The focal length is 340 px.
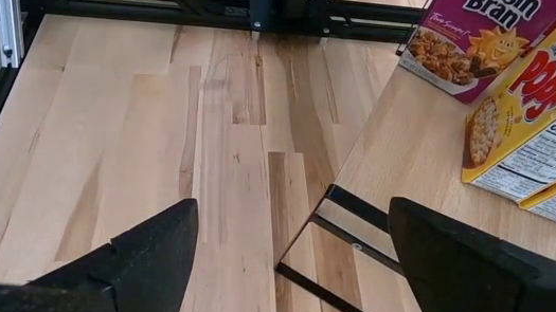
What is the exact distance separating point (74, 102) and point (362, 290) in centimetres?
40.1

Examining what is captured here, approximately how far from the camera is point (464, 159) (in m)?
0.27

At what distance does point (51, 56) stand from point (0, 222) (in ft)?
0.77

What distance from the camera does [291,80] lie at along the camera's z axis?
0.49 metres

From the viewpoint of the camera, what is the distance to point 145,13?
1.647ft

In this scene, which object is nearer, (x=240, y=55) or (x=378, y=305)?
(x=378, y=305)

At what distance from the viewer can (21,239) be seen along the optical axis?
1.065ft

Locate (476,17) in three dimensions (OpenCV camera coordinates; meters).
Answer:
(0.148, -0.104, 0.261)

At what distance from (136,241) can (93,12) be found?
1.755 ft

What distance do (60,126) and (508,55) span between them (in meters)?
0.45

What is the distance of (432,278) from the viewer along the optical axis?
85 mm

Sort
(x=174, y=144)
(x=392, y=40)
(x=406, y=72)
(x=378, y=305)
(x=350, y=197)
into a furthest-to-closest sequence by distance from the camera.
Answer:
1. (x=392, y=40)
2. (x=174, y=144)
3. (x=378, y=305)
4. (x=406, y=72)
5. (x=350, y=197)

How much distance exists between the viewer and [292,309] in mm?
336

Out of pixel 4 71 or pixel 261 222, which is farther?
pixel 4 71

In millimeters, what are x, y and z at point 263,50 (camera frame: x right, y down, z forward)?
(-23, -160, 518)

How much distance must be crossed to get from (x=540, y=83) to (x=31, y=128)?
0.48 meters

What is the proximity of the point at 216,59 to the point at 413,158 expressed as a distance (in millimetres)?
327

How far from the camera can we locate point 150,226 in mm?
81

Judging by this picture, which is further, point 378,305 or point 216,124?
point 216,124

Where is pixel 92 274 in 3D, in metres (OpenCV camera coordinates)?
(-0.033, 0.021, 0.059)

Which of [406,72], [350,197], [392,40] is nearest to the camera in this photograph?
[350,197]

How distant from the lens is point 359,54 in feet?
1.80

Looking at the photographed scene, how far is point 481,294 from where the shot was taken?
0.227 ft
